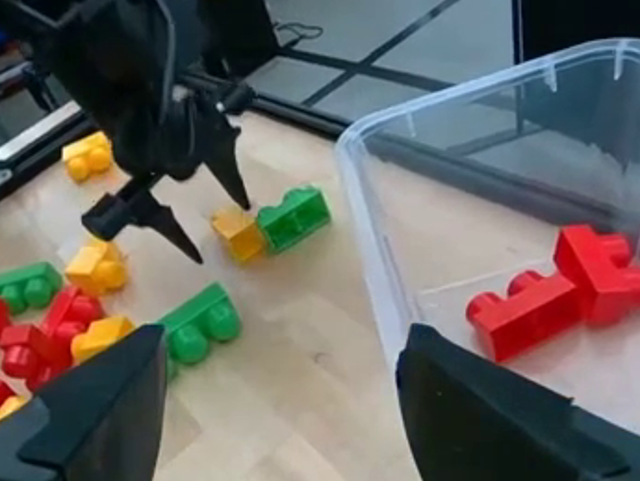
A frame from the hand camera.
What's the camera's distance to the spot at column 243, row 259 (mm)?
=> 559 millimetres
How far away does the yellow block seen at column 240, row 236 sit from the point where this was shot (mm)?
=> 547 millimetres
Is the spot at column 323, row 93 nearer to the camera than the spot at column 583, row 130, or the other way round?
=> the spot at column 583, row 130
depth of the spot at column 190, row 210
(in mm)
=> 649 millimetres
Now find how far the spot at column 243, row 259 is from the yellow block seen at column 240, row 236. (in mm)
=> 24 millimetres
